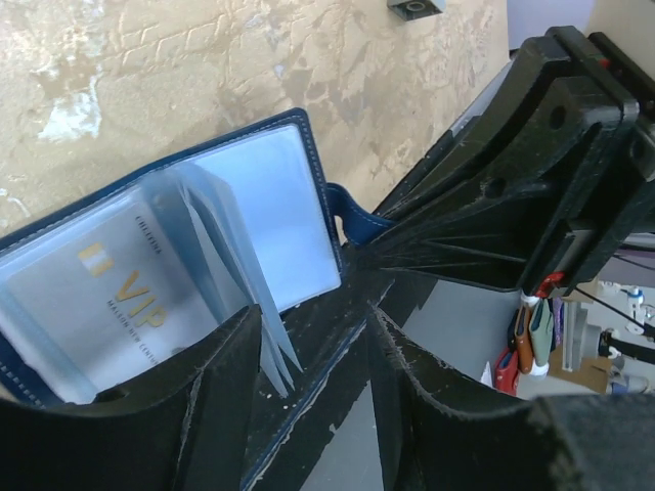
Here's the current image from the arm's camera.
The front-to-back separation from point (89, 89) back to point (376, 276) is 0.170 m.
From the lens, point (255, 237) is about 0.194 m away.
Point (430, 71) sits 0.363 m from the camera.
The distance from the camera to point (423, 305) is 0.388 m.
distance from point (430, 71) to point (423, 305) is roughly 0.219 m
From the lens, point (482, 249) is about 0.182 m away.
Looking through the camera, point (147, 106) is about 0.164 m away.
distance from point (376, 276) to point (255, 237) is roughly 0.145 m
